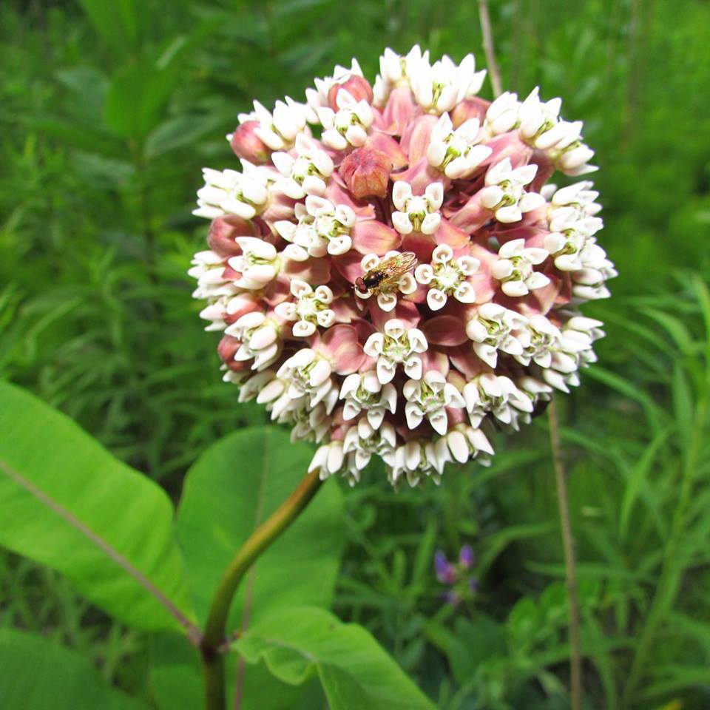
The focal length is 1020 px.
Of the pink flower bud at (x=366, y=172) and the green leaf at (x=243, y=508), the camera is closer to the pink flower bud.
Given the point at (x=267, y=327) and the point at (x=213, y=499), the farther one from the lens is the point at (x=213, y=499).
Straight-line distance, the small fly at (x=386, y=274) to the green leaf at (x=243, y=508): eight centimetres.
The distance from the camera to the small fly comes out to fifteen centimetres.
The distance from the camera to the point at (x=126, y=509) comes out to nineteen centimetres.
